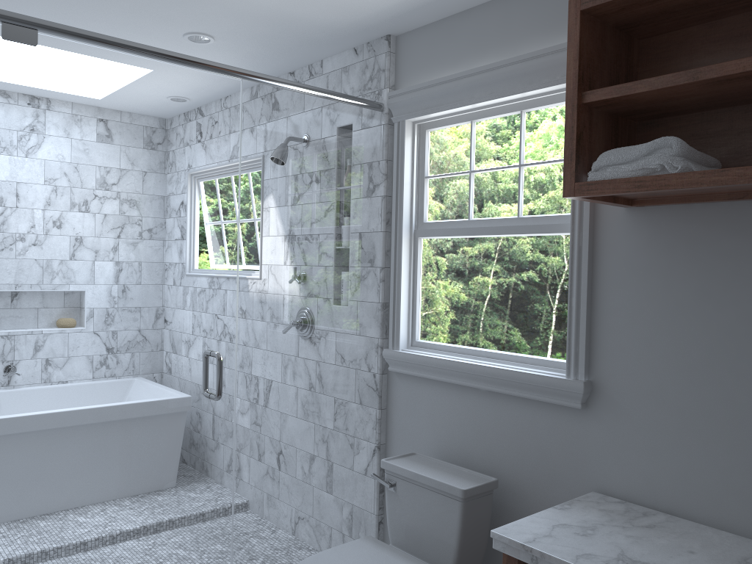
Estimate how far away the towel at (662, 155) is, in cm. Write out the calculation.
Edge pixels: (588, 175), (720, 162)
Real span ≈ 37.4 cm
Apparent span = √((720 − 588)² + (175 − 162)²) = 133 px
Focal length ≈ 650 px
Distance from the camera = focal length × real span ÷ apparent span = 650 × 37.4 ÷ 133 = 182.8 cm
